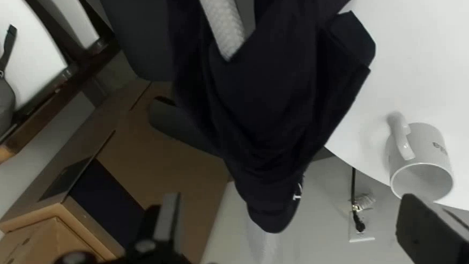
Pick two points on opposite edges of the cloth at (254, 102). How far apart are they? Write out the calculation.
Physical size ≈ 14.3 cm
Edges: (192, 116), (365, 79)
Size in the image = √((365 - 192)² + (116 - 79)²) = 177 px
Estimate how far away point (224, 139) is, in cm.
29.9
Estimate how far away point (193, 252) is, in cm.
133.8
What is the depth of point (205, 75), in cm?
30.4
